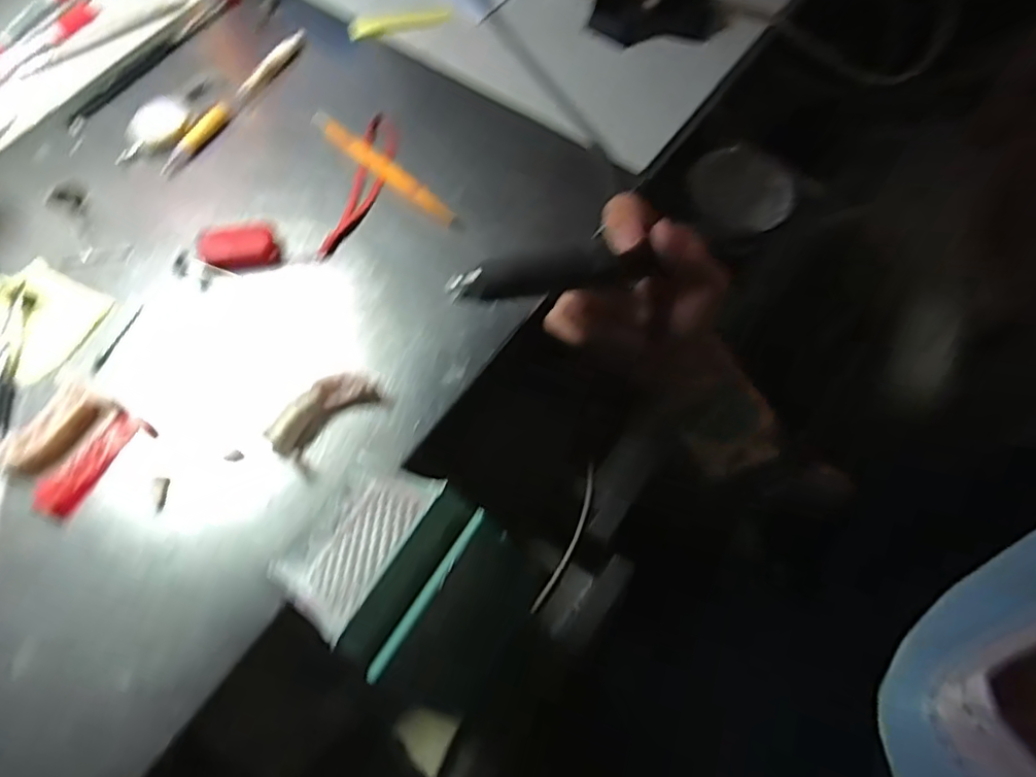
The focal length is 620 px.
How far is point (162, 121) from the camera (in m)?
0.420
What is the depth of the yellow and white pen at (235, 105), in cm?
43.5
